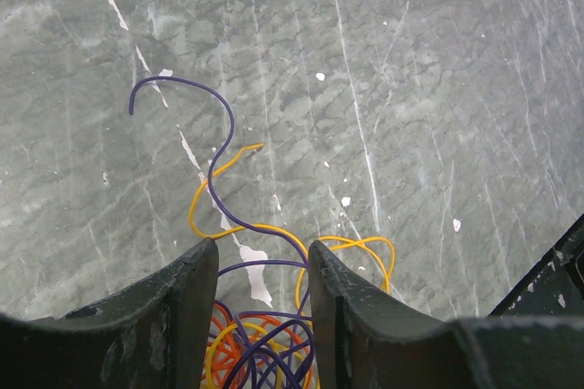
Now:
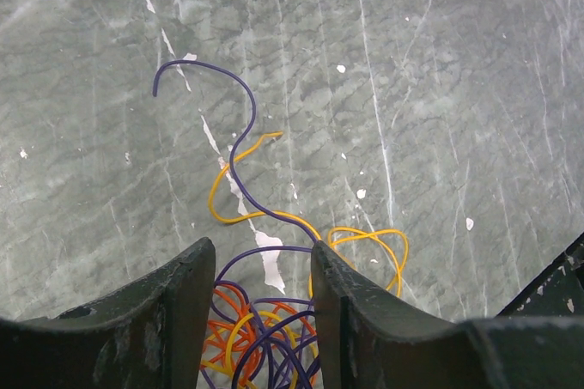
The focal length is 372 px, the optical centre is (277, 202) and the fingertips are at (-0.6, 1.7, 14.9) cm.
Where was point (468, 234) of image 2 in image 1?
[456, 236]
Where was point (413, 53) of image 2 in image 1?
[392, 57]
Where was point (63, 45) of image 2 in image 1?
[34, 67]
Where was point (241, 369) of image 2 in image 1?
[230, 383]
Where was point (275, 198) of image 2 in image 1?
[258, 211]
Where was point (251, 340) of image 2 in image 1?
[236, 357]
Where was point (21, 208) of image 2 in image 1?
out of view
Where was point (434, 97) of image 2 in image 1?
[415, 100]
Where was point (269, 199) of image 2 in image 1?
[252, 212]
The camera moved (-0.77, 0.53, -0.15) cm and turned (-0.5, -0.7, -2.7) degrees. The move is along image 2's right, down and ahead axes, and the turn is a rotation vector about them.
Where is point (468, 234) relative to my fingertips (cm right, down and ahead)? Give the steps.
In image 1: (456, 236)
Lens distortion: small
Without the rotation = (456, 236) rotated by (0.5, 0.7, 2.7) degrees = (460, 241)
Shift in x = 460 - 468 = -8 px, too small to triangulate
Depth: about 29.4 cm
Right of the camera = (x - centre x) * depth / focal length = (468 - 277) * 29.4 / 372 = 15.1 cm
Down from the camera = (y - centre y) * depth / focal length = (234 - 202) * 29.4 / 372 = 2.5 cm
From the fingertips = (right, down, depth) - fingertips = (15.1, 2.5, 29.4) - (-0.6, 1.7, 14.9) = (15.7, 0.8, 14.5) cm
Would closing now pinch that exact spot? no
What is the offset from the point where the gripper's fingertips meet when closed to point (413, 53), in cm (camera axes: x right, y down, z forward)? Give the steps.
In image 1: (392, 57)
Lens distortion: small
Without the rotation = (392, 57) rotated by (0.5, 0.7, 2.7) degrees = (404, 58)
Shift in x = 404 - 413 = -9 px, too small to triangulate
Depth: about 31.1 cm
Right of the camera = (x - centre x) * depth / focal length = (413 - 277) * 31.1 / 372 = 11.4 cm
Down from the camera = (y - centre y) * depth / focal length = (53 - 202) * 31.1 / 372 = -12.5 cm
From the fingertips = (right, down, depth) - fingertips = (11.4, -12.5, 31.1) - (-0.6, 1.7, 14.9) = (12.0, -14.2, 16.2) cm
Would closing now pinch that exact spot? no
